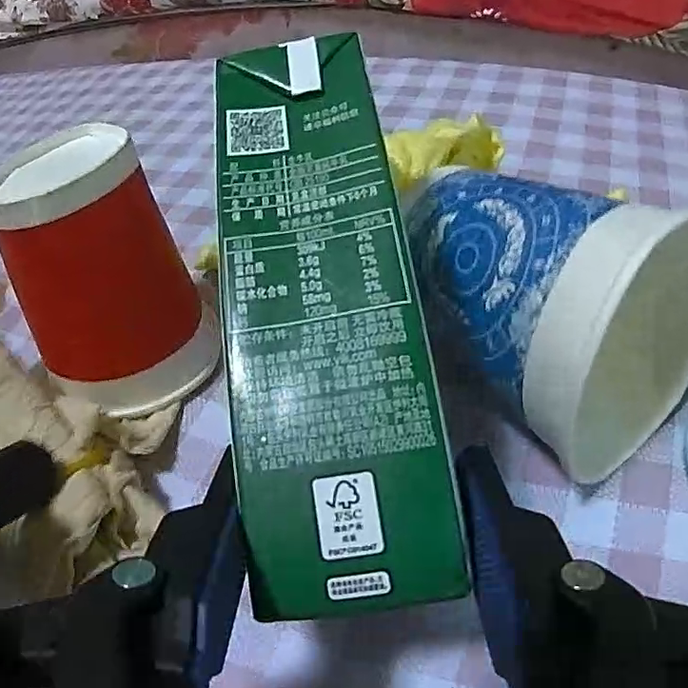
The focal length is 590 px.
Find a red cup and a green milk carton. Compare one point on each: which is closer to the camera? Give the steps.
Red cup: pixel (100, 275), depth ≈ 16.0 cm
Green milk carton: pixel (329, 322), depth ≈ 10.8 cm
Depths: 10.8 < 16.0
Closer to the camera: green milk carton
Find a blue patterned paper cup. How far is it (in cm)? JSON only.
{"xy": [556, 304], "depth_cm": 11.8}
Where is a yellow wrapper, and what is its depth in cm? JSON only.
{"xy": [442, 141], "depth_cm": 19.0}
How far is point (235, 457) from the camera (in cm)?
10.1
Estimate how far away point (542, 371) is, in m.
0.121
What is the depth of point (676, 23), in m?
0.316
